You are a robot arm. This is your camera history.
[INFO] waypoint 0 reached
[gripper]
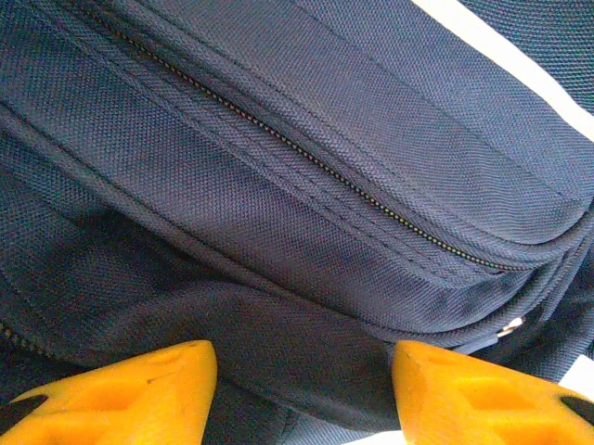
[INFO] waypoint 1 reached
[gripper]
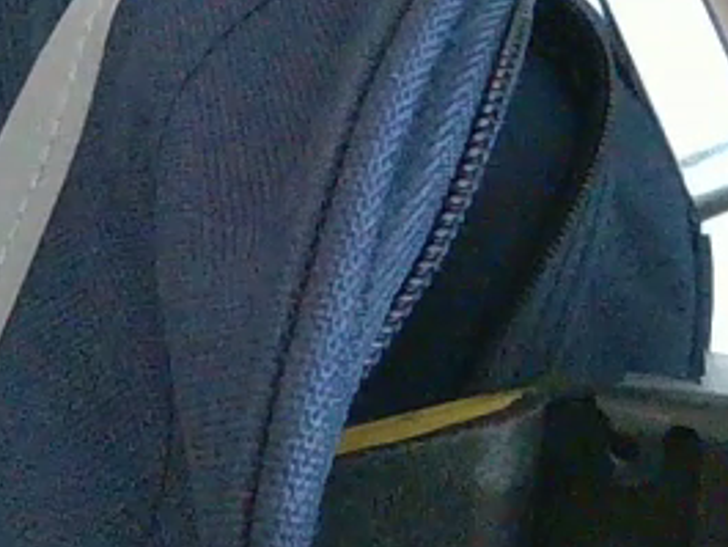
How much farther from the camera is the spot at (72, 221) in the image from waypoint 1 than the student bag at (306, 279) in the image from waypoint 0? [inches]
1.5 inches
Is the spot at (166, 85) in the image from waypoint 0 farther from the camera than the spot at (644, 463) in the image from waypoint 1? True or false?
false
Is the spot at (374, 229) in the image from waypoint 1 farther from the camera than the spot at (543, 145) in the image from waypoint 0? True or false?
false
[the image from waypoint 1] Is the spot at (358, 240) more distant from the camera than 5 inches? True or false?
false
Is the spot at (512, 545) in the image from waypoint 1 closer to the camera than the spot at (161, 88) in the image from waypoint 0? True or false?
false
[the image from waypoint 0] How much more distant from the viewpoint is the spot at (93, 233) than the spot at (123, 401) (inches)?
0.9 inches
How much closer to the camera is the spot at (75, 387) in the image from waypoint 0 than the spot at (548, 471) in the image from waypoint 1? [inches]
2.0 inches
